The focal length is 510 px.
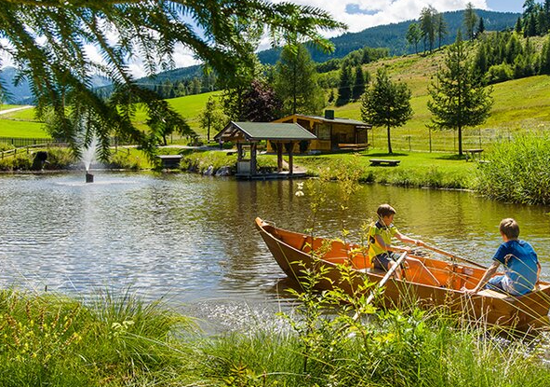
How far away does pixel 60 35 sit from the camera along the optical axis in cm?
202

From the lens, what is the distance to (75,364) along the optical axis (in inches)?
191

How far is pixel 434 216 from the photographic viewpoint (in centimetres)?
1934

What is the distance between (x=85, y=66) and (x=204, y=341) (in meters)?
4.13

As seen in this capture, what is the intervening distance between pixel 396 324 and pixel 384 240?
2.85 meters

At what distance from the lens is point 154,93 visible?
206cm

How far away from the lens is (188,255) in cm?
1444

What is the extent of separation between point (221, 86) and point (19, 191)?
31.2 meters

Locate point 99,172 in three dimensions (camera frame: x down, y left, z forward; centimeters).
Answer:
(-188, 1461, 4481)

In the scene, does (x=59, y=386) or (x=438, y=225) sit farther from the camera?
(x=438, y=225)

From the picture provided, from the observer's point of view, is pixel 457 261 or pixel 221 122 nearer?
pixel 457 261

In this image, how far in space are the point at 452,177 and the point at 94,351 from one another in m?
25.9

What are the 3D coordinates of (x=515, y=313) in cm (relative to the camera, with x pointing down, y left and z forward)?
(176, -351, 717)

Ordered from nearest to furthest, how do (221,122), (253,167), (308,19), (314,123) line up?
(308,19)
(253,167)
(314,123)
(221,122)

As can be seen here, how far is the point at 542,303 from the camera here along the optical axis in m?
7.14

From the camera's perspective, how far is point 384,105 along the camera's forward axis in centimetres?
5133

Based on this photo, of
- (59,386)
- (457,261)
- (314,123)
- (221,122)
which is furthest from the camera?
(221,122)

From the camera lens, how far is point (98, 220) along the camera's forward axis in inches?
810

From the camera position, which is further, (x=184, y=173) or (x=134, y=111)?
(x=184, y=173)

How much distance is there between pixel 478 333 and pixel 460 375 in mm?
1049

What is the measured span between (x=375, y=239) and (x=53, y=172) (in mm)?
42932

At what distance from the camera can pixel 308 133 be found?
135ft

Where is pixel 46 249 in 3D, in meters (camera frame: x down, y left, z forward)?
(1.55, 6.43, 15.43)
